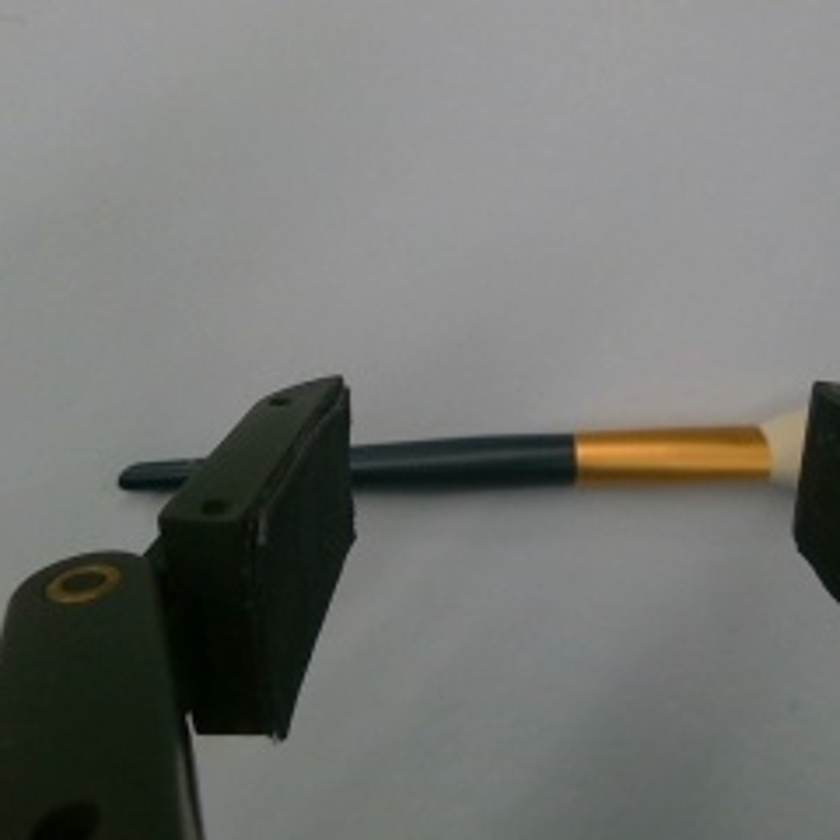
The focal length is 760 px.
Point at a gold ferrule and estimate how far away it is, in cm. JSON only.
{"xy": [663, 456], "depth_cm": 17.6}
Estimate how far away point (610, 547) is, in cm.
18.1
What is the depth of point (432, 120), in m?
0.206
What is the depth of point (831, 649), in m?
0.178
